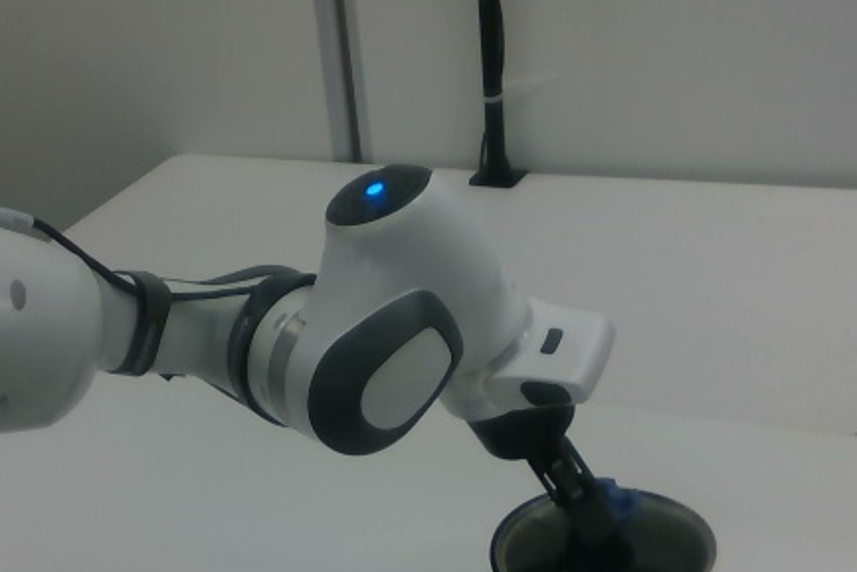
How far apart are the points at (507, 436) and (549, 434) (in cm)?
3.0
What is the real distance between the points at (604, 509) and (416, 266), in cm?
24.6
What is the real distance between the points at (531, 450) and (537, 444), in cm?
0.6
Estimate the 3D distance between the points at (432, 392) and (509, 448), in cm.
12.8
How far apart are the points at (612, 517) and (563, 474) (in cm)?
5.0
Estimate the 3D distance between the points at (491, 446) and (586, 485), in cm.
7.1
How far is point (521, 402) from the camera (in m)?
0.80
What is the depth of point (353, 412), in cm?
71.7
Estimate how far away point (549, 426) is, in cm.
83.3
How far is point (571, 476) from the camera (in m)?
0.85
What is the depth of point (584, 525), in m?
0.85
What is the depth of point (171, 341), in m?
0.77
